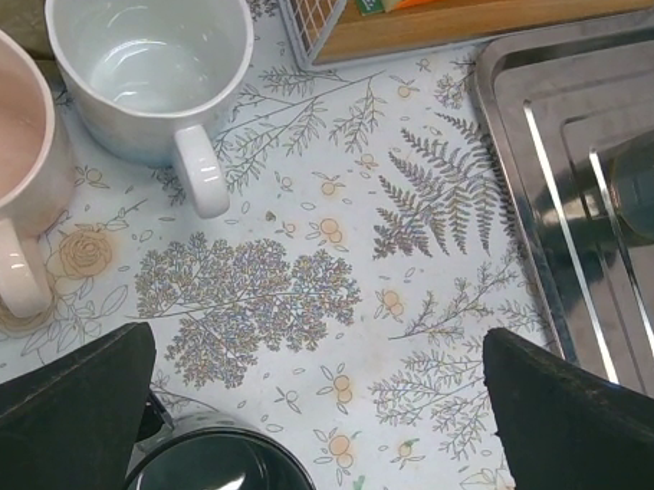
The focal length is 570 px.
Q1. Trimming the image upward from its lower edge, which of the handle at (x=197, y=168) or the white mug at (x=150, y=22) is the last to be trimmed off?
A: the handle B: the white mug
A1. B: the white mug

Q2. After a horizontal flip (left swapped with right), which half of the image would the handle be in, right or left?
A: left B: right
A2. B: right

Q3. Is more or less of the white mug found on the photo's right half than on its left half?
A: more B: less
A3. B: less

